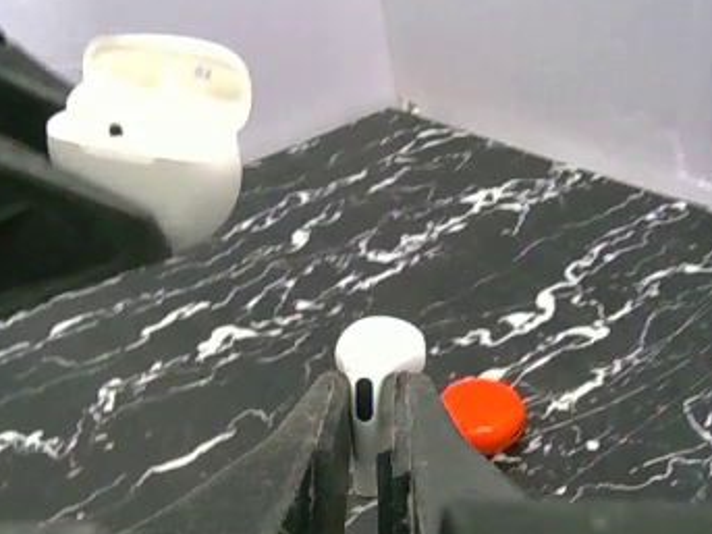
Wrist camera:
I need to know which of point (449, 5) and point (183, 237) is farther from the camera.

Point (449, 5).

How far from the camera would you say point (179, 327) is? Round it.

Around 23 inches.

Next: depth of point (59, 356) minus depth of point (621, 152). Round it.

Around -5 inches.

